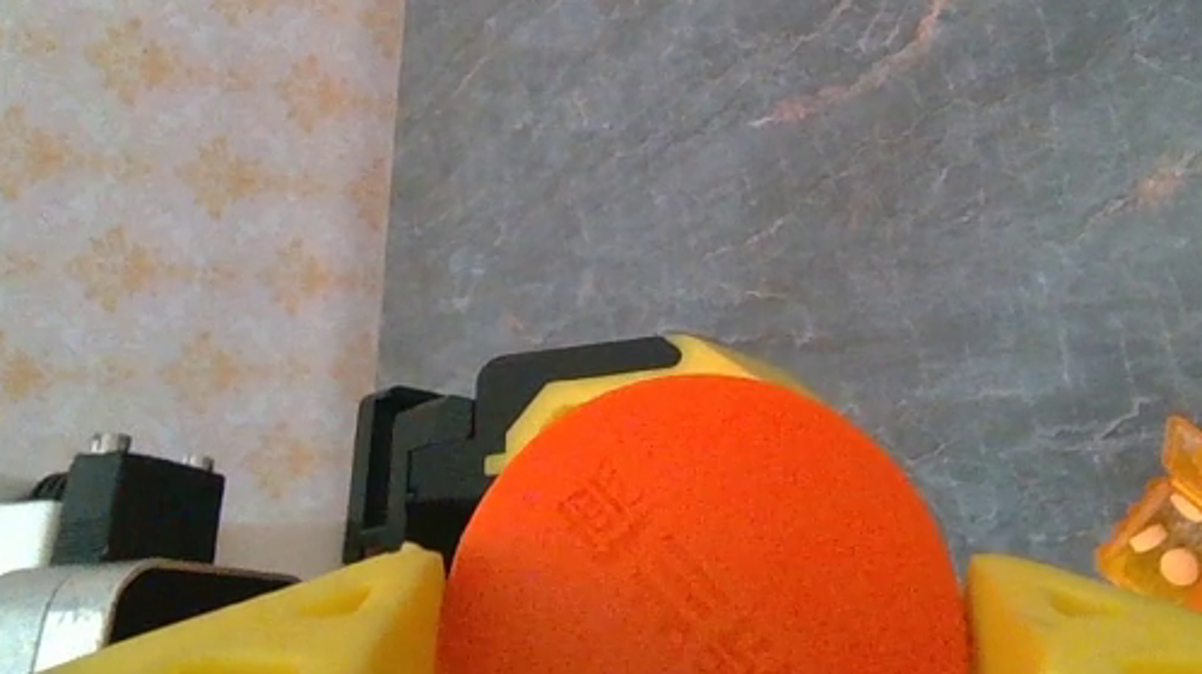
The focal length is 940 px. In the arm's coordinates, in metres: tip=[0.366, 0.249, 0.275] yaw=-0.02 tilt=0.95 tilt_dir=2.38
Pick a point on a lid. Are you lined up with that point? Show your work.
Lid: pixel (704, 617)
Where the gripper would land if lowered vertically: (709, 601)
Offset right in the picture ≈ 0.006 m
Offset up in the picture ≈ 0.000 m
Picture right, in the arm's axes = (cos(yaw), sin(yaw)) = (cos(-0.02), sin(-0.02)) = (1.000, -0.020)
Picture up, in the arm's axes = (-sin(yaw), cos(yaw)) = (0.020, 1.000)
Move = offset right * picture right + offset up * picture up = 0.006 * (1.000, -0.020) + 0.000 * (0.020, 1.000) = (0.006, 0.000) m
Target = tip + move = (0.366, 0.249) + (0.006, 0.000) = (0.372, 0.249) m
Distance to move = sqrt(0.006^2 + 0.000^2) = 0.006 m
Lined up (within 0.02 m)? 0.006 < 0.02, so yes
